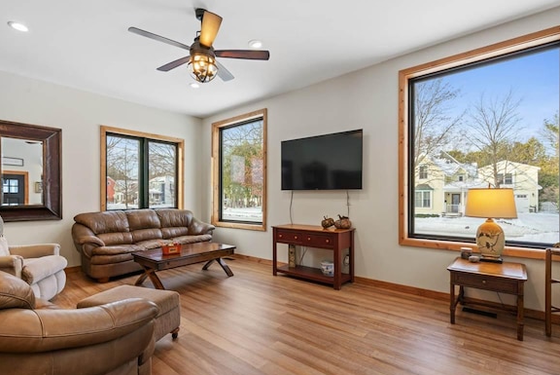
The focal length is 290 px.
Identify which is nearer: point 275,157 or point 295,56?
point 295,56

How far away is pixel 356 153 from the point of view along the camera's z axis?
3852mm

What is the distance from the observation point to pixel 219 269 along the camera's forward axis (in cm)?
465

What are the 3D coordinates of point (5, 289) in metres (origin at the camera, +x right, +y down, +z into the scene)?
(-1.08, 0.40, 1.12)

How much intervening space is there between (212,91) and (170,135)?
1717 mm

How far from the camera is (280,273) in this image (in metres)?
4.36

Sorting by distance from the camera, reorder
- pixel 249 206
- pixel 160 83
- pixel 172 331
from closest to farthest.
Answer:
1. pixel 172 331
2. pixel 160 83
3. pixel 249 206

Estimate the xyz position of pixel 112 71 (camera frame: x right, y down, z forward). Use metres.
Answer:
(-2.31, -1.59, 3.95)

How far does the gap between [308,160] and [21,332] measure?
3697 millimetres

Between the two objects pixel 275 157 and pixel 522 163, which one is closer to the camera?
pixel 522 163

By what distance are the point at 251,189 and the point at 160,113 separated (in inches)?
93.8

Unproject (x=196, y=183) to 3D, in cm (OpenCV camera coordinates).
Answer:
(-184, -8, 633)

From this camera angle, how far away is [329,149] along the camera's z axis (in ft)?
13.5

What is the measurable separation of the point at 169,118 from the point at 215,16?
3.84 m

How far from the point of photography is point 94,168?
4.80 meters

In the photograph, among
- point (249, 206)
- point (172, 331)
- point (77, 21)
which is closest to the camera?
point (172, 331)

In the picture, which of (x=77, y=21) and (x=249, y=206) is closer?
(x=77, y=21)

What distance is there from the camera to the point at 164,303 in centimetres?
218

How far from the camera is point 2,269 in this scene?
2553 mm

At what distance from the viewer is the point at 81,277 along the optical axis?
4.23m

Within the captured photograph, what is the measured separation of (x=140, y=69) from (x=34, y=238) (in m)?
2.90

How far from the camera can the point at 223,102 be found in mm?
5304

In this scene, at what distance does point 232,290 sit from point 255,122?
3160 millimetres
